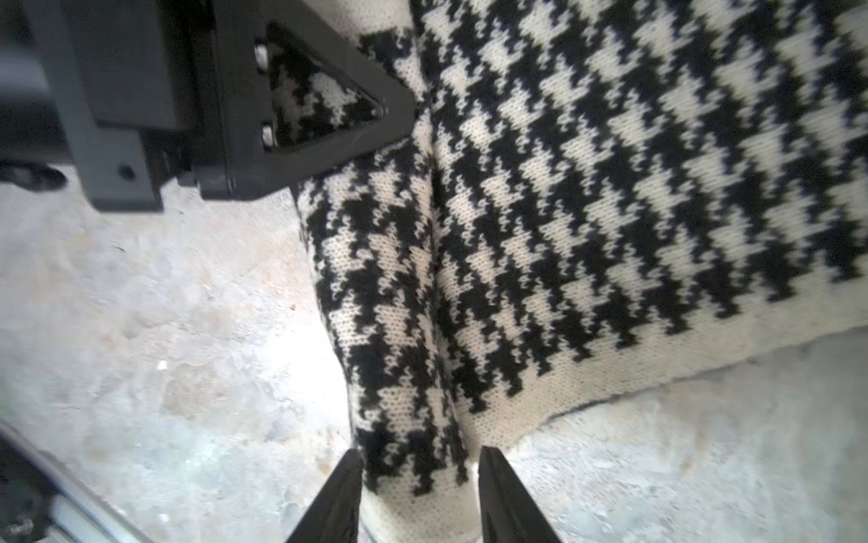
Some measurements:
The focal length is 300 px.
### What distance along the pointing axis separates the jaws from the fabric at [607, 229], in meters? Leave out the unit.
0.08

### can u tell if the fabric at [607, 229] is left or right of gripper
right

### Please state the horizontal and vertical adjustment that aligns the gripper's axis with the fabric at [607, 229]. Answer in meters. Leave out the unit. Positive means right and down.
0.08, -0.05

